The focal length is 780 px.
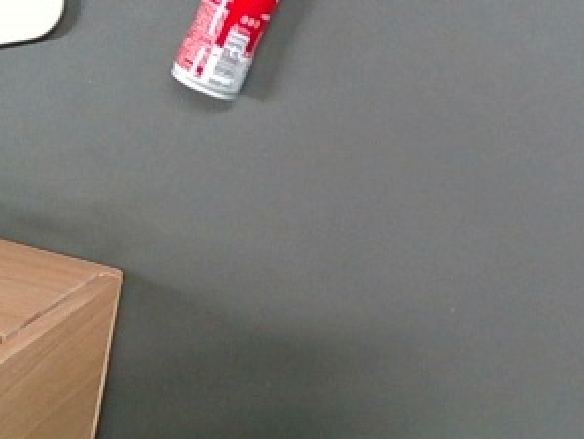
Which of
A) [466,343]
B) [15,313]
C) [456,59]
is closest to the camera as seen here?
[15,313]

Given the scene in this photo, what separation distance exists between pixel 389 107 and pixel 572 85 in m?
0.15

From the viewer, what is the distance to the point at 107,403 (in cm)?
73.6

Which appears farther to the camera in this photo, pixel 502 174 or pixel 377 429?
pixel 377 429

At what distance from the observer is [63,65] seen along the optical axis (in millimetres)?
670

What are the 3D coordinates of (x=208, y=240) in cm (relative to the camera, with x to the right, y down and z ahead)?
(-6.9, 1.8, 68.4)

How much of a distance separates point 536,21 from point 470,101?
3.24 inches

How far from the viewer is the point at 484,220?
2.096ft

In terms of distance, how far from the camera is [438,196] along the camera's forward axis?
64.1 centimetres

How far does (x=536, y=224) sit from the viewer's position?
0.63 m

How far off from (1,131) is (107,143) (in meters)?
0.09

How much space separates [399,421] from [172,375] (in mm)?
208

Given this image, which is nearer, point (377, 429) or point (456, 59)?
point (456, 59)

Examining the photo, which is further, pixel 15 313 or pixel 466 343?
pixel 466 343

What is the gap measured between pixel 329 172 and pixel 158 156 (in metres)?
0.14

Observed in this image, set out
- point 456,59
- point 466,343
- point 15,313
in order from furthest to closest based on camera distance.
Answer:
1. point 466,343
2. point 456,59
3. point 15,313

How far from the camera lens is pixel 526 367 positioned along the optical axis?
661mm

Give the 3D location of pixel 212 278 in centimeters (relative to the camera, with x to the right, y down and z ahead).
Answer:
(-6.6, 5.2, 69.2)

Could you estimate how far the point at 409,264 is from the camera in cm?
65.9

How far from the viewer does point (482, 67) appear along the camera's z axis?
61.1 cm

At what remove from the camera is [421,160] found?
637 millimetres

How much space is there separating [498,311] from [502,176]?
119mm

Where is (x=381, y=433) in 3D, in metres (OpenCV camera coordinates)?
(0.082, 0.195, 0.699)
